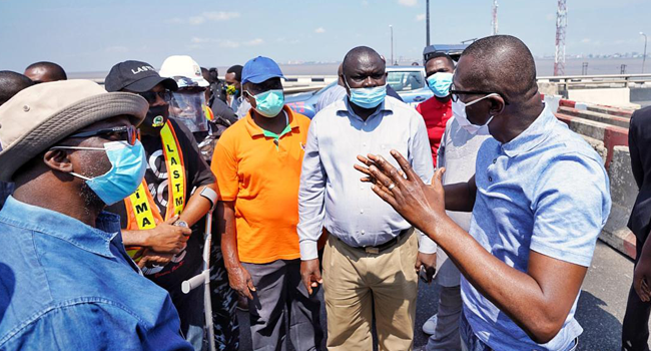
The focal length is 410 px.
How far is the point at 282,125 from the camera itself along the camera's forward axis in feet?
10.2

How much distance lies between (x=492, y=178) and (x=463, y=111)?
0.47 m

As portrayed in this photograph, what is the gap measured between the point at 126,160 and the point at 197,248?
4.43ft

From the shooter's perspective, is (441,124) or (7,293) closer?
(7,293)

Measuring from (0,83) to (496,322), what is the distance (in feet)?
11.3

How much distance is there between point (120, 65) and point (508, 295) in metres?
2.42

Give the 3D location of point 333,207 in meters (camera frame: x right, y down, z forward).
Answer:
(0.05, 0.21, 2.73)

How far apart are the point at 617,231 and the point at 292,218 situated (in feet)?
13.7

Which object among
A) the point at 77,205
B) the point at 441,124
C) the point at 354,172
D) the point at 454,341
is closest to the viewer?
the point at 77,205

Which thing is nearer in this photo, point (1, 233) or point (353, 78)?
point (1, 233)

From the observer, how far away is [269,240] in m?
2.96

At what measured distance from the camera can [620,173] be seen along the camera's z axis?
499 cm

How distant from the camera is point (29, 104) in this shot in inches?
48.4

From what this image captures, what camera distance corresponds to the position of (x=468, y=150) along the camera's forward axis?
2.95 m

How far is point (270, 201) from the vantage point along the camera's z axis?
292cm

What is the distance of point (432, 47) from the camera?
8.02 meters

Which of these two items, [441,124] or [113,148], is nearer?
[113,148]

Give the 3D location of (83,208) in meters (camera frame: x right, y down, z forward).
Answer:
(-0.79, 0.11, 1.36)

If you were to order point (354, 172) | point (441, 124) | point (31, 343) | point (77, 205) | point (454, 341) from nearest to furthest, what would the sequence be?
point (31, 343) → point (77, 205) → point (354, 172) → point (454, 341) → point (441, 124)

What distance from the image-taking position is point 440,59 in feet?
13.9

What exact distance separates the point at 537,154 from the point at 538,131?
96 mm

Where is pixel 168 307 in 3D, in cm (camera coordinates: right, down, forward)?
(-49, 42, 131)

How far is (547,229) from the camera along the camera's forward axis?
1.42 m
